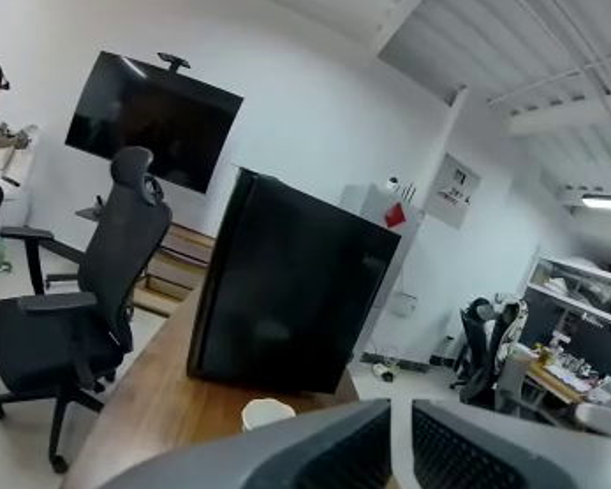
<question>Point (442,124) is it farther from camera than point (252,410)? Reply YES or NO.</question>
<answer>YES</answer>
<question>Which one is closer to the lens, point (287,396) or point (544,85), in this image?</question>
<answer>point (287,396)</answer>
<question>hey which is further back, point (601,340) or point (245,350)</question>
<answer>point (601,340)</answer>
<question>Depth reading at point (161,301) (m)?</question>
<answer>about 2.06 metres</answer>
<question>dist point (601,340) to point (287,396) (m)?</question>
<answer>about 2.61 metres</answer>
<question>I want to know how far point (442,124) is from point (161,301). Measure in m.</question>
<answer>about 2.88 metres</answer>
